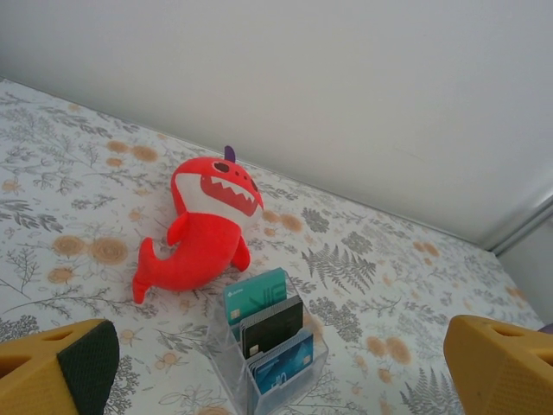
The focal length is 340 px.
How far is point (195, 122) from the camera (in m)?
0.66
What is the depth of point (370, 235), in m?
0.67
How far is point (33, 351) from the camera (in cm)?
7.2
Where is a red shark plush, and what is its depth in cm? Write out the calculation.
Position in the image: (218, 199)
Endpoints: (172, 176), (209, 281)
Size in pixels = √((209 − 172)² + (281 − 176)²) = 111 px
Real size ≈ 13.9 cm
Distance from the camera = focal length × real size ÷ size in pixels = 340 × 13.9 ÷ 111 = 42.6 cm
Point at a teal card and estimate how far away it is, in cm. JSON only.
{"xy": [251, 296], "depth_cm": 35.7}
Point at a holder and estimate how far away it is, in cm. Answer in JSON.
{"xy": [227, 359], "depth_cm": 32.7}
